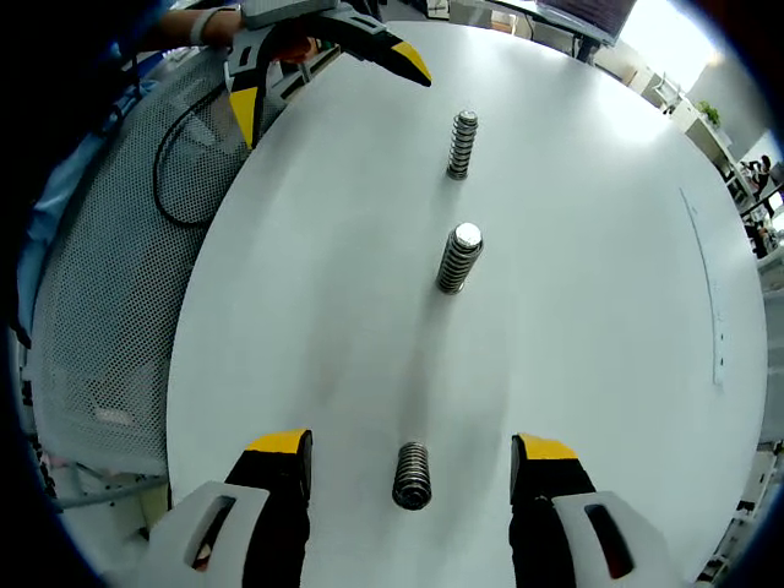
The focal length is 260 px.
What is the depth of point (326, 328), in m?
0.15
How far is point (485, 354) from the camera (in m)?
0.15
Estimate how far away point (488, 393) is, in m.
0.14
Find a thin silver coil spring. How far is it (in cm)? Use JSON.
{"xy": [463, 241], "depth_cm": 10.2}
